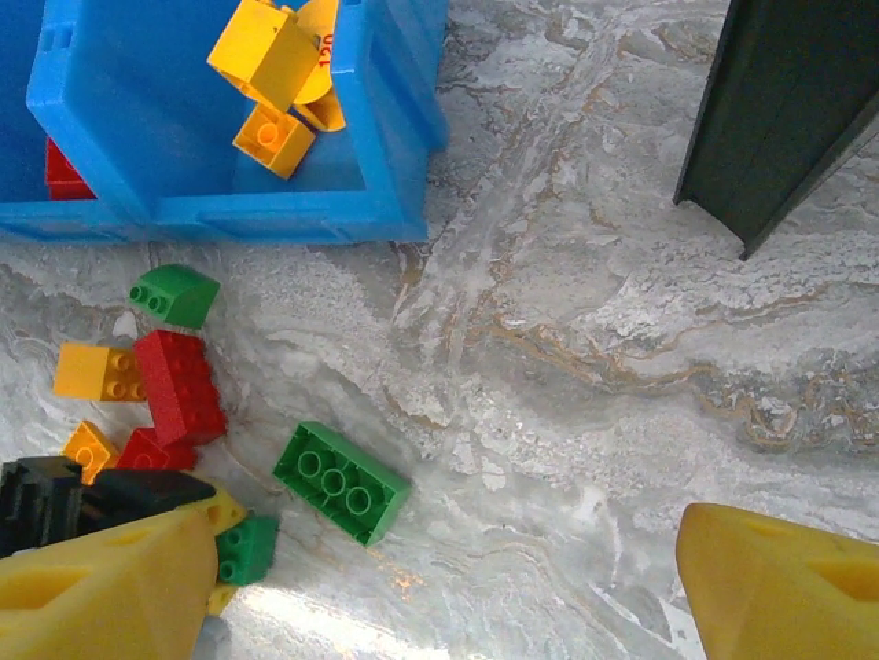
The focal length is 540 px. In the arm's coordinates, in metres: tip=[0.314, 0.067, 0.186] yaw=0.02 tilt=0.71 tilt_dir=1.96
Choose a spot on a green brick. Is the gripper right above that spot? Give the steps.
Green brick: pixel (339, 480)
Where the gripper would land: (552, 476)
Error right in the image ~ -0.105 m
Error up in the image ~ -0.002 m
Image right, in the arm's axes = (cos(yaw), sin(yaw)) = (cos(0.02), sin(0.02)) = (1.000, 0.020)
Image up, in the arm's axes = (-sin(yaw), cos(yaw)) = (-0.020, 1.000)
Move = error right * image right + error up * image up = -0.105 * (1.000, 0.020) + (-0.002) * (-0.020, 1.000) = (-0.105, -0.004) m
Goal = tip + move = (0.314, 0.067) + (-0.105, -0.004) = (0.209, 0.063) m
Length of the move = sqrt((-0.105)**2 + (-0.004)**2) = 0.105 m
Lined up (within 0.02 m)? 0.105 >= 0.02, so no
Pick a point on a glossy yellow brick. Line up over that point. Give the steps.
Glossy yellow brick: pixel (92, 371)
Where the gripper would land: (552, 476)
Error right in the image ~ -0.255 m
Error up in the image ~ 0.059 m
Image right, in the arm's axes = (cos(yaw), sin(yaw)) = (cos(0.02), sin(0.02)) = (1.000, 0.020)
Image up, in the arm's axes = (-sin(yaw), cos(yaw)) = (-0.020, 1.000)
Move = error right * image right + error up * image up = -0.255 * (1.000, 0.020) + 0.059 * (-0.020, 1.000) = (-0.256, 0.054) m
Goal = tip + move = (0.314, 0.067) + (-0.256, 0.054) = (0.058, 0.121) m
Length of the move = sqrt((-0.256)**2 + 0.054**2) = 0.262 m
Lined up before the move (within 0.02 m)? 0.262 >= 0.02, so no
